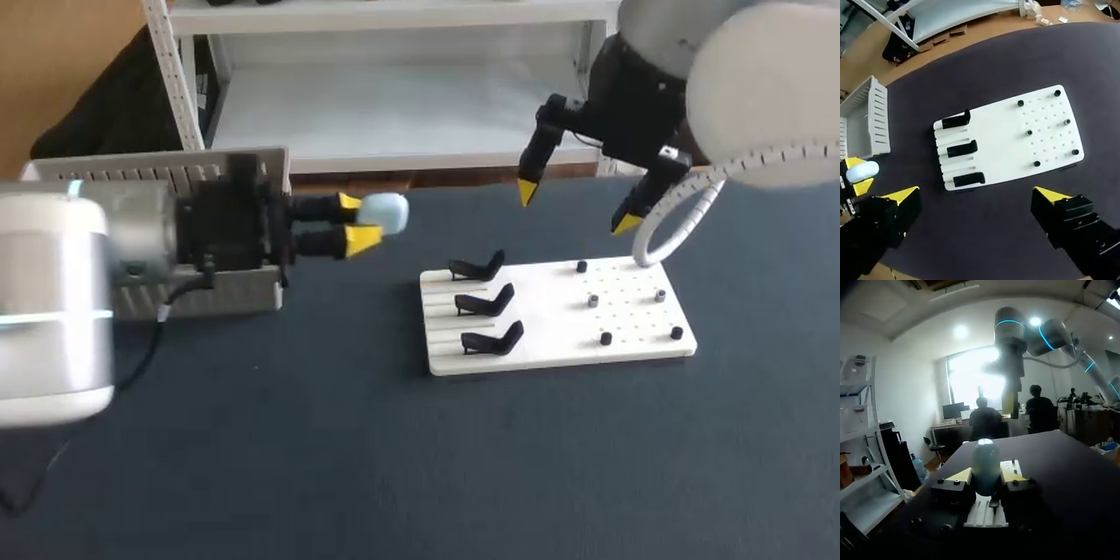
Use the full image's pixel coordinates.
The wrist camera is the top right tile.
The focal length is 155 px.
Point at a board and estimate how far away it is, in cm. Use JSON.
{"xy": [1048, 130], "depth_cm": 27.9}
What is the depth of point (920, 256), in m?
0.333
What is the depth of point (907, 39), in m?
1.163
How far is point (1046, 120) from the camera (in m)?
0.282
